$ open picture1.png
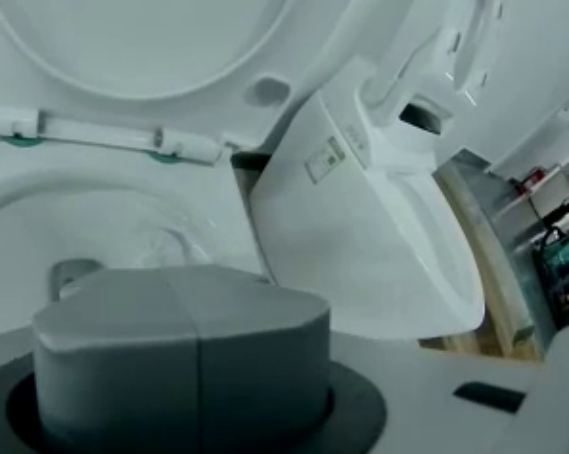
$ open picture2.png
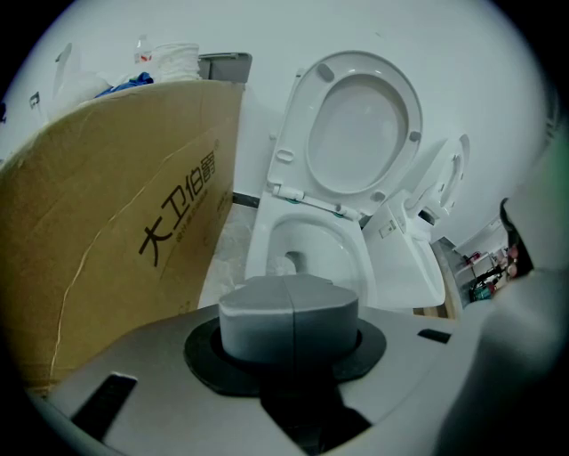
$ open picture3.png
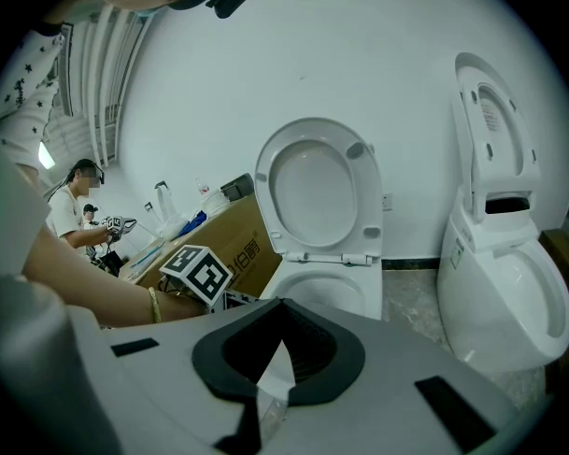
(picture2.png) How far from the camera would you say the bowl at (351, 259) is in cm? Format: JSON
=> {"answer_cm": 40.2}
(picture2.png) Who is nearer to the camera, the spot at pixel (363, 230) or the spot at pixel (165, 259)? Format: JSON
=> {"answer": "spot at pixel (165, 259)"}
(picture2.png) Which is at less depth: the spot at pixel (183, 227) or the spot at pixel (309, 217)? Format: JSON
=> {"answer": "spot at pixel (183, 227)"}
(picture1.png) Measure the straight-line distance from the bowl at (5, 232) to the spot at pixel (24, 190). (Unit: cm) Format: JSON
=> {"answer_cm": 6.9}
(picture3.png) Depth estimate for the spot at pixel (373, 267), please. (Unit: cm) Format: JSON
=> {"answer_cm": 37.6}
